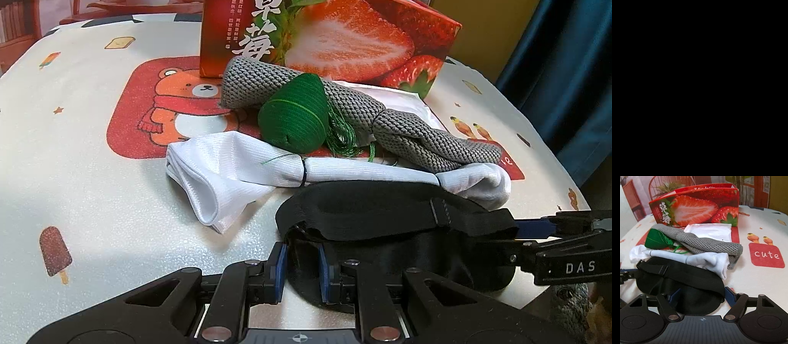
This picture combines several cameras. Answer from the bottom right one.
depth of the flat white packet @ x=710, y=230 ... 0.271 meters
the spot at pixel x=784, y=266 distance from viewpoint ... 0.174 meters
farther item, the spot at pixel x=766, y=270 vs the red strawberry box @ x=696, y=208 ... the red strawberry box @ x=696, y=208
